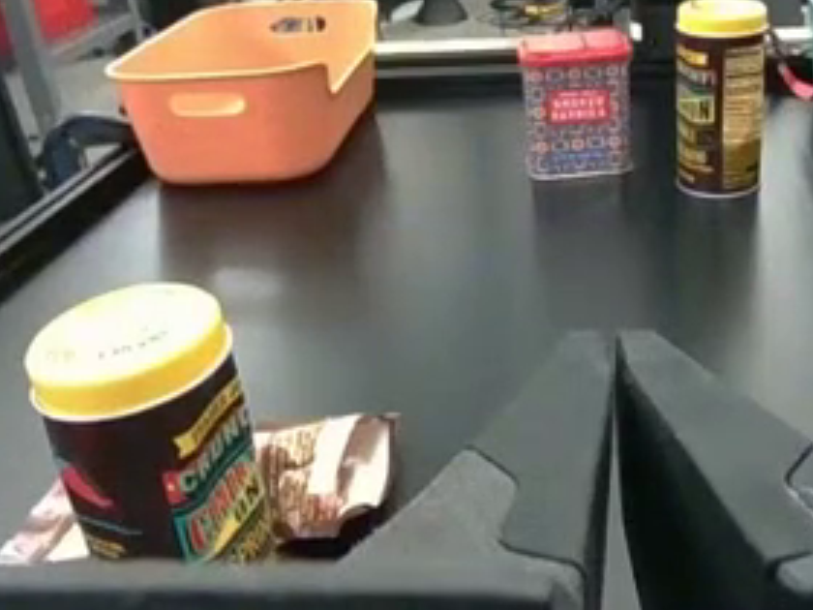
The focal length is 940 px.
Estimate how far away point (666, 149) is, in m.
0.620
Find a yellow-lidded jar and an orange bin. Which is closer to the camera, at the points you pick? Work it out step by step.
Yellow-lidded jar: pixel (132, 373), depth ≈ 22.7 cm
Orange bin: pixel (248, 82), depth ≈ 56.9 cm
Comparison: 22.7 < 56.9
Answer: yellow-lidded jar
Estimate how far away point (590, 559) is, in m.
0.062
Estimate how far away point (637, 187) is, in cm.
56.5
